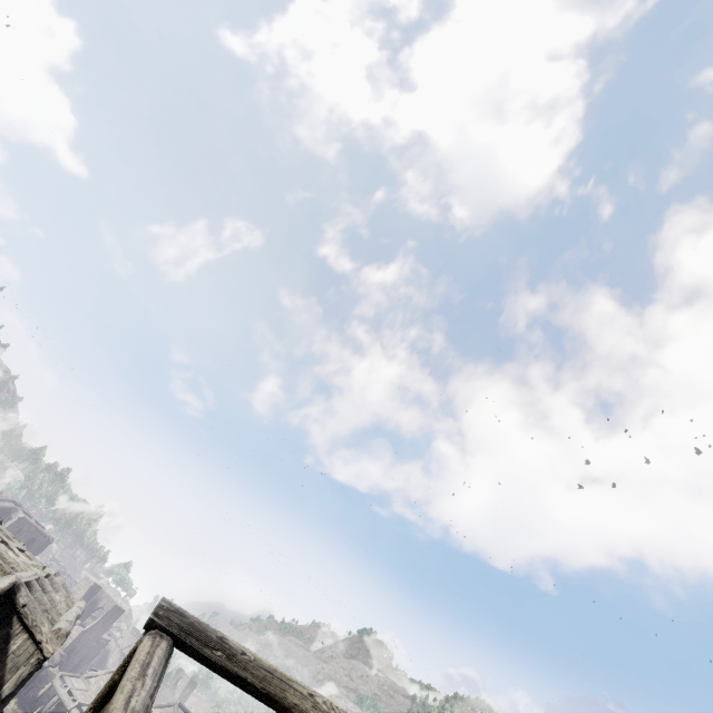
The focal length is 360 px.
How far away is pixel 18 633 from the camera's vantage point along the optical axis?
10.3 metres

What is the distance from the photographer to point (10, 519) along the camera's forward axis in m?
43.9

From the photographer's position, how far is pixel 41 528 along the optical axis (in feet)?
150

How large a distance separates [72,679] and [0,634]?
38473 millimetres

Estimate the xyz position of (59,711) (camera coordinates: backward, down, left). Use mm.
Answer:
(-33375, 33219, 27795)

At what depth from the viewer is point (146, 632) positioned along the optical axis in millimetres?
5355

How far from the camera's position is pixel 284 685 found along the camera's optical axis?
18.2 ft

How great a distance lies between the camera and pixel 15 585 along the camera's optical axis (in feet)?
34.6

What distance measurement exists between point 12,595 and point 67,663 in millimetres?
59701

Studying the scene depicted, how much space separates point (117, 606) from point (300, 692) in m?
67.2

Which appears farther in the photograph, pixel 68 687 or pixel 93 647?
pixel 93 647

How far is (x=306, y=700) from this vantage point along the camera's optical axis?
555 cm

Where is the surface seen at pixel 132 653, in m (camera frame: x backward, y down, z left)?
(-5.28, 4.40, 3.32)

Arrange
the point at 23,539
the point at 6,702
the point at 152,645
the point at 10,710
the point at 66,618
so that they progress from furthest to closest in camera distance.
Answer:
the point at 23,539 > the point at 10,710 > the point at 66,618 > the point at 6,702 > the point at 152,645

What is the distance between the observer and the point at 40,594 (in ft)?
40.4

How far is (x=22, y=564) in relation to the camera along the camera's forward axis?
43.1 ft

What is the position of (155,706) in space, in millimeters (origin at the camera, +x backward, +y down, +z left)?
(-40031, 39343, 22580)

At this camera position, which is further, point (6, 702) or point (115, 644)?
point (115, 644)

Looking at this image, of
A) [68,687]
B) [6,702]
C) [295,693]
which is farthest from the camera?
[68,687]

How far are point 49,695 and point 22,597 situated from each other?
1828 inches

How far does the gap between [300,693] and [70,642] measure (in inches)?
2570

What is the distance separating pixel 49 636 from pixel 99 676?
38246 mm
